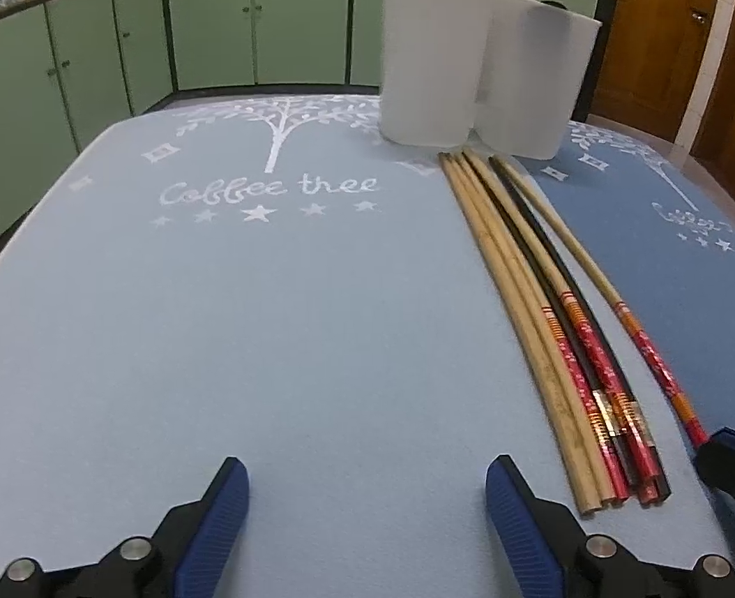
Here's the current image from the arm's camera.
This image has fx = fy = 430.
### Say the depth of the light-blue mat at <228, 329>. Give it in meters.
0.161 meters

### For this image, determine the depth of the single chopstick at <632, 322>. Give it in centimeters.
17.3 centimeters

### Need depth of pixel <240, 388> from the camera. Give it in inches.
5.6 inches

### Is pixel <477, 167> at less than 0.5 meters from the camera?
yes

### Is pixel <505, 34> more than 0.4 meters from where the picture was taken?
no

